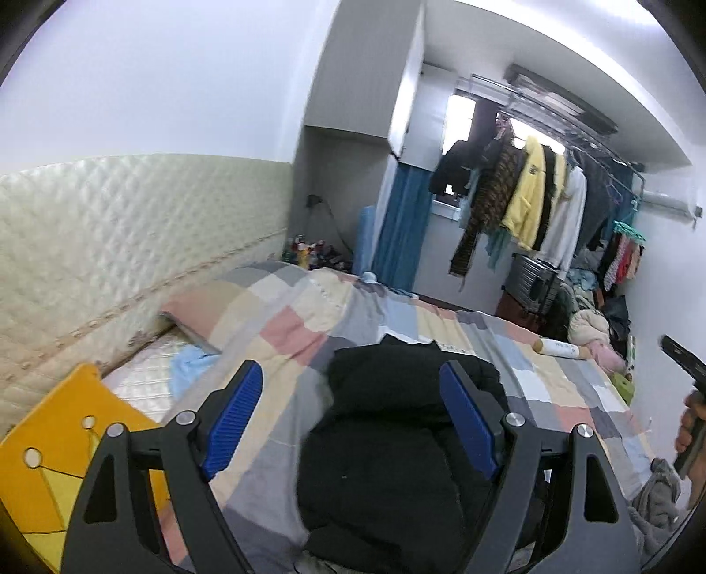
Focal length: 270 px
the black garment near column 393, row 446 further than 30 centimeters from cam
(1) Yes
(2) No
(1)
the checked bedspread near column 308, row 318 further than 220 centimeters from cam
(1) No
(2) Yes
(1)
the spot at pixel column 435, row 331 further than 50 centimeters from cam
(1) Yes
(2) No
(1)
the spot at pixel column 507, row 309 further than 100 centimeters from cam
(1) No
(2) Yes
(2)
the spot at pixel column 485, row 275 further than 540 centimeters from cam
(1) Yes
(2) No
(2)
